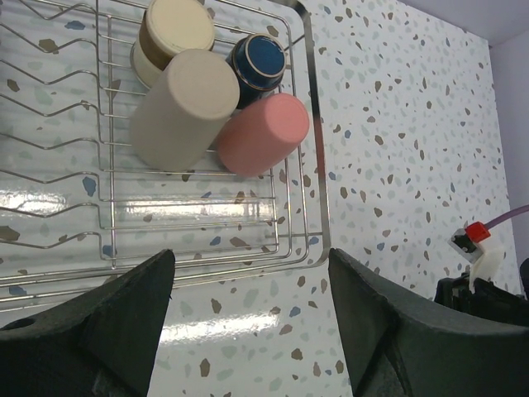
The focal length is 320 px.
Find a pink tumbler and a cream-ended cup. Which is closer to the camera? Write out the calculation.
Pink tumbler: pixel (263, 134), depth: about 31.4 cm
Cream-ended cup: pixel (180, 116), depth: about 25.2 cm
Comparison: 25.2 < 31.4
Answer: cream-ended cup
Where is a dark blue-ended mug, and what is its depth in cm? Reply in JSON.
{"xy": [258, 59], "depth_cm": 34.0}
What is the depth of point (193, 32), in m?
0.304
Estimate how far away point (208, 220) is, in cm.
40.3
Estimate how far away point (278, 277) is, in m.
0.438
